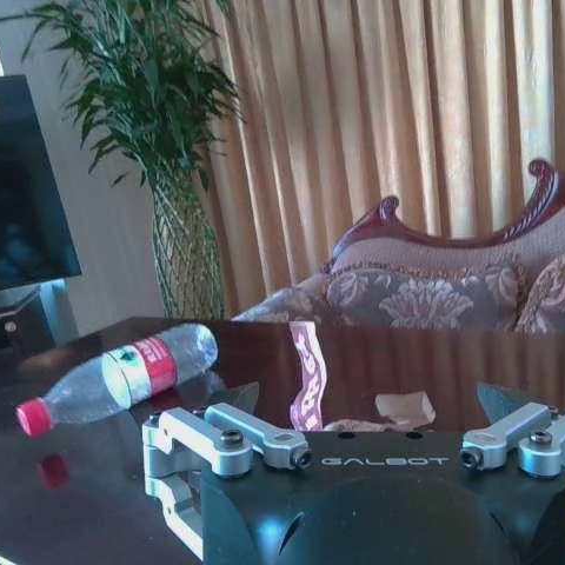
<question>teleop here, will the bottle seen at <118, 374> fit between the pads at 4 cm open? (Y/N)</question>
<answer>N</answer>
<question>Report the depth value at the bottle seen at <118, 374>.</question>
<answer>48.4 cm</answer>
